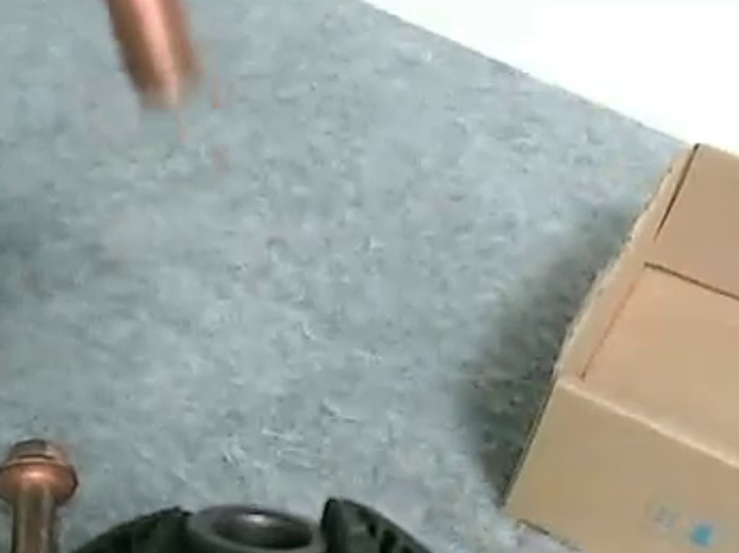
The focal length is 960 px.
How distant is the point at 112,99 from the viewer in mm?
373

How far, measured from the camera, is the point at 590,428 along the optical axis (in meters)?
0.228

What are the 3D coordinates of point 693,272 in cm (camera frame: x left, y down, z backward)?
(-11.4, -0.1, -35.2)

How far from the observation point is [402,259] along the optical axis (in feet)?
1.070

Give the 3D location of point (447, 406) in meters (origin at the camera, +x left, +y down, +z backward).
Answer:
(-0.022, 0.037, -0.274)

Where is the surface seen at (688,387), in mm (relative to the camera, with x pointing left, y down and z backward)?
(-96, 34, -297)

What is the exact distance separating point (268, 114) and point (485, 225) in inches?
3.93

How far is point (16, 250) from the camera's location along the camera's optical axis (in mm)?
292

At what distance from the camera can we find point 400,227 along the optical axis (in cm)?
34.1

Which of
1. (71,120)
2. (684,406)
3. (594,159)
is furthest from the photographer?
(594,159)

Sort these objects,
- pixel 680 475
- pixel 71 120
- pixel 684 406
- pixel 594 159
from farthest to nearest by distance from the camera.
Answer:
pixel 594 159 → pixel 71 120 → pixel 684 406 → pixel 680 475

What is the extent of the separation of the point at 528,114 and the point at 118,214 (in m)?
0.192

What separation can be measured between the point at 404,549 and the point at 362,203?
24.1cm

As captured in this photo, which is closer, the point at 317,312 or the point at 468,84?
the point at 317,312

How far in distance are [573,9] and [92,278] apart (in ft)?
0.911

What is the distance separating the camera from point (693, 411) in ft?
0.946

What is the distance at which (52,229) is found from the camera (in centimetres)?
30.4

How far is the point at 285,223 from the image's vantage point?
0.329 metres

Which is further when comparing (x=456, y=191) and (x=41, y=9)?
(x=41, y=9)

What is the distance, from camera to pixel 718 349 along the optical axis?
31.6 centimetres

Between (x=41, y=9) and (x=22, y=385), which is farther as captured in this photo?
(x=41, y=9)

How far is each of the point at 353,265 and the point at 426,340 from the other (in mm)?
39

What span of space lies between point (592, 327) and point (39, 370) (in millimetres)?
150
